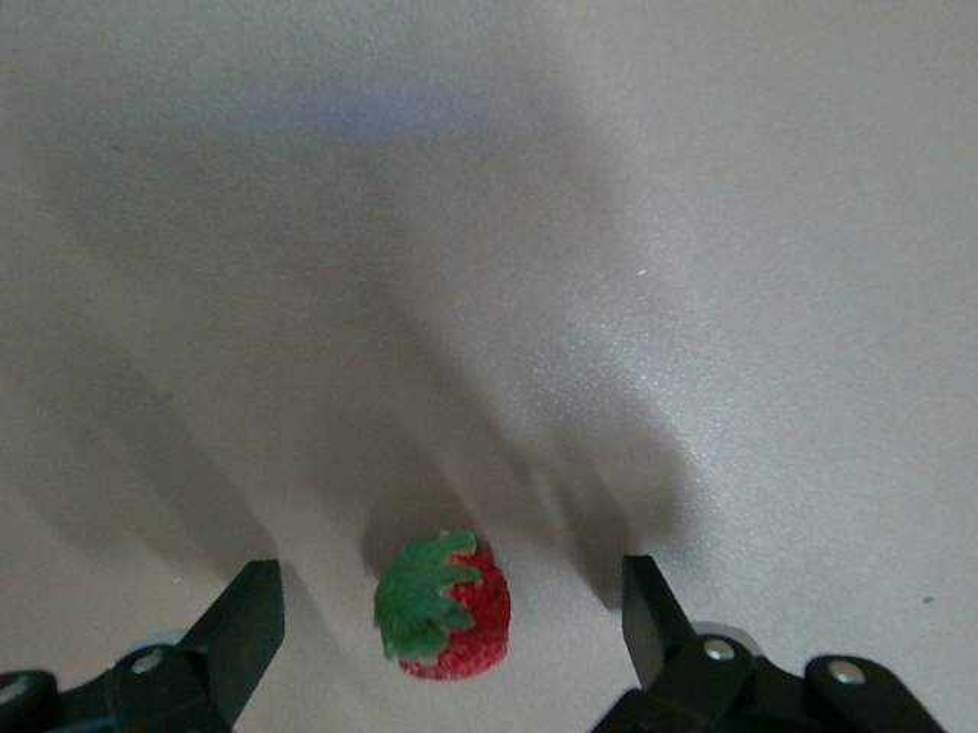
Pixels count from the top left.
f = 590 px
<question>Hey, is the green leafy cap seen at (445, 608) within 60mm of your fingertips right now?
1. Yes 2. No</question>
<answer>1</answer>
